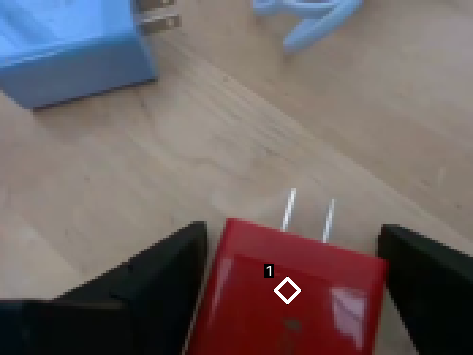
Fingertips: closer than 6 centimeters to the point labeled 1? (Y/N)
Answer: Y
